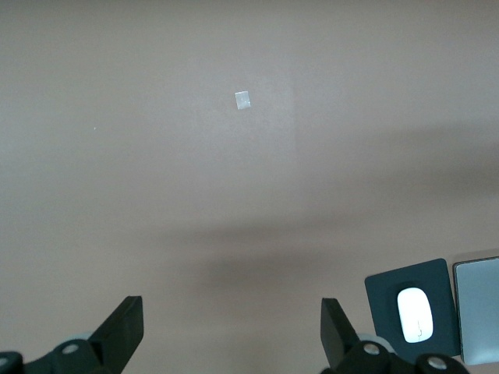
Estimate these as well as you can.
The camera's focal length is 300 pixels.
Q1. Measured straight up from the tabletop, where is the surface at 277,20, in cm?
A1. 0.0 centimetres

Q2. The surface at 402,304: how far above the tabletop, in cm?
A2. 1.5 centimetres

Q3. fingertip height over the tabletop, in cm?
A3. 40.8 centimetres

